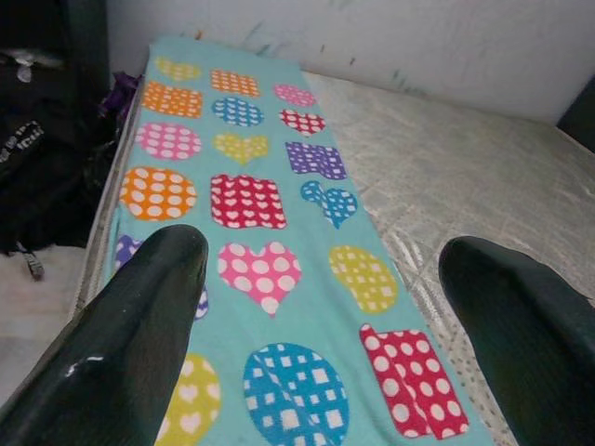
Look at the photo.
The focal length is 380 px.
From the viewpoint of this photo, the patterned blanket seen at [261, 205] is 684 mm away.
Seen from the camera, of the spot at pixel [133, 321] and the spot at pixel [403, 151] the further one is the spot at pixel [403, 151].
Straight-line distance, the spot at pixel [280, 212] to the patterned blanket seen at [261, 205]: 36 mm.
